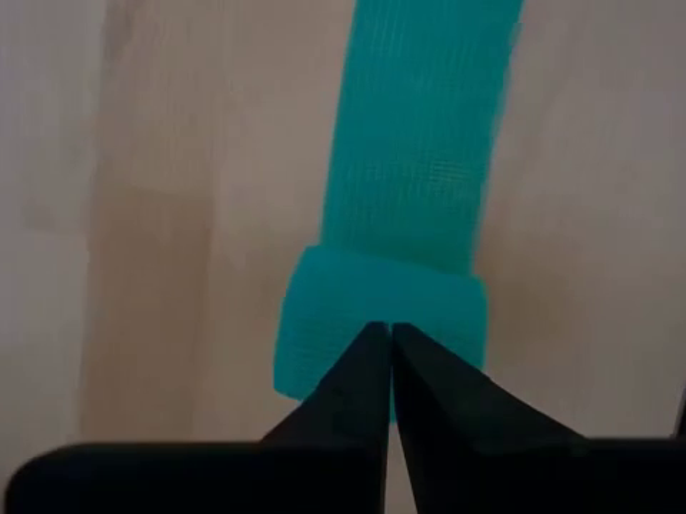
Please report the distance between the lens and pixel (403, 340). 91 millimeters
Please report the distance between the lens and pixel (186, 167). 150 millimeters
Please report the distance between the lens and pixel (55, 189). 154 millimeters
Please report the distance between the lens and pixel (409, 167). 143 millimeters
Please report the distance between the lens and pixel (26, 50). 149 millimeters
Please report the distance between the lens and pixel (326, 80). 143 millimeters
